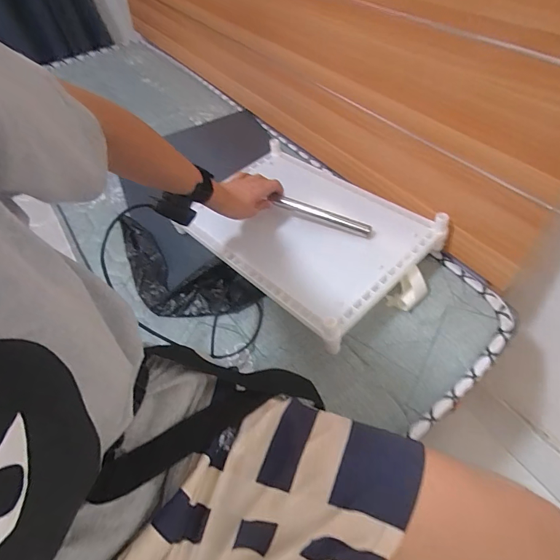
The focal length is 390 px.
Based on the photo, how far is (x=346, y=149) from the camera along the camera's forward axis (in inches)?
31.43

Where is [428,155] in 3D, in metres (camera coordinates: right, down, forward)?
(0.249, -0.209, 0.623)

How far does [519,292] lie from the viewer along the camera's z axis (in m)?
0.631

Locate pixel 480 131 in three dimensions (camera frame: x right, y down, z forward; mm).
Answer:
(290, -214, 531)

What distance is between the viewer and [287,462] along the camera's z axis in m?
0.402

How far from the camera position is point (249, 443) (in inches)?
16.43

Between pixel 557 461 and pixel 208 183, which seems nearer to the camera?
pixel 208 183

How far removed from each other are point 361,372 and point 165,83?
3.855 feet

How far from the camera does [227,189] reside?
631 millimetres

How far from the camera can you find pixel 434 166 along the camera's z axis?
620 mm

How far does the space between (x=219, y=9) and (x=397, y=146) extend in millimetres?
618

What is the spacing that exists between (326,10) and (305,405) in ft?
2.204

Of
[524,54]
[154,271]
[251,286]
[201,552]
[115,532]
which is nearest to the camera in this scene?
[115,532]

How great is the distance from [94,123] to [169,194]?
233mm

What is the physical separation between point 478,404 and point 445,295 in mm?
452

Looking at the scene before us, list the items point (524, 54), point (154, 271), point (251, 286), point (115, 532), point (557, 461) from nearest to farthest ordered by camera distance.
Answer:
point (115, 532) < point (524, 54) < point (251, 286) < point (154, 271) < point (557, 461)

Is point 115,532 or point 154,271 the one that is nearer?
point 115,532

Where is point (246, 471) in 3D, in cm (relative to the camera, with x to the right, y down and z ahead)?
(-3.3, 19.5, 40.7)

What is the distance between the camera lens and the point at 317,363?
1.962ft

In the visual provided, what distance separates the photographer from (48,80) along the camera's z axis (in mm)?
315

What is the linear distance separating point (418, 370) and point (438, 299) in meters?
0.136

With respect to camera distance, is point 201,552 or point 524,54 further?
point 524,54

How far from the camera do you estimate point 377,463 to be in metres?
0.415
